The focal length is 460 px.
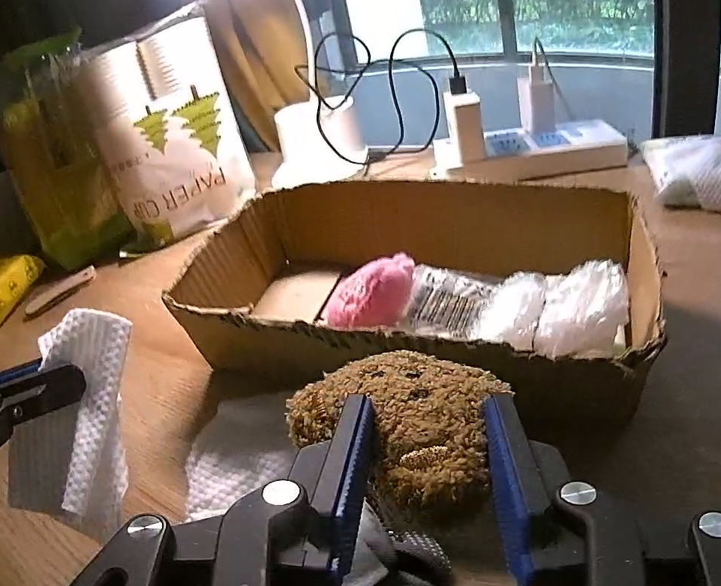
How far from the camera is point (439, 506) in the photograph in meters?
0.105

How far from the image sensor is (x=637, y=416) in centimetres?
19.5

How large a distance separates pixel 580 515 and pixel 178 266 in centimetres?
41.7

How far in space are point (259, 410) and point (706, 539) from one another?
0.212 meters

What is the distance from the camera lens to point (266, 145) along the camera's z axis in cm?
61.0

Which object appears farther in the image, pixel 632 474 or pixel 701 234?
pixel 701 234

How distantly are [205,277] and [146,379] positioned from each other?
0.301 feet

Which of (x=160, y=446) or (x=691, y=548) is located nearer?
(x=691, y=548)

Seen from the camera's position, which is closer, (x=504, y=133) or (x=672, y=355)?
(x=672, y=355)

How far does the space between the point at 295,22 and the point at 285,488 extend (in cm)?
50.8

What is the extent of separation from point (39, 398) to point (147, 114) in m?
0.307

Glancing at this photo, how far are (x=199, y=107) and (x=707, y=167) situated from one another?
18.25 inches

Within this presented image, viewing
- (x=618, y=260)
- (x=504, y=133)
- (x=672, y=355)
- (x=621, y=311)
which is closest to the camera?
(x=621, y=311)

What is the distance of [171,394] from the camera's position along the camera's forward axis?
29.1cm

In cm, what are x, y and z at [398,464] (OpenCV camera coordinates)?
(0.9, 4.4, 11.4)

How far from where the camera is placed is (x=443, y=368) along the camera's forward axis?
0.459 ft

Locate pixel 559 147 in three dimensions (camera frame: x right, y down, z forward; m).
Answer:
(0.183, -0.138, 0.389)

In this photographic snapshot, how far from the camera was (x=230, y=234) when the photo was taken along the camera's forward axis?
314 mm

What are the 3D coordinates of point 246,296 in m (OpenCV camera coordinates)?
(-0.083, 0.003, 0.329)

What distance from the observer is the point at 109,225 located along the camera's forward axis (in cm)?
47.0

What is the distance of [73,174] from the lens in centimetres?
42.4

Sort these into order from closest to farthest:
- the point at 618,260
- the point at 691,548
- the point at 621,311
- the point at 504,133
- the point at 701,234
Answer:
the point at 691,548, the point at 621,311, the point at 618,260, the point at 701,234, the point at 504,133

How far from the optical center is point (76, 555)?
202mm
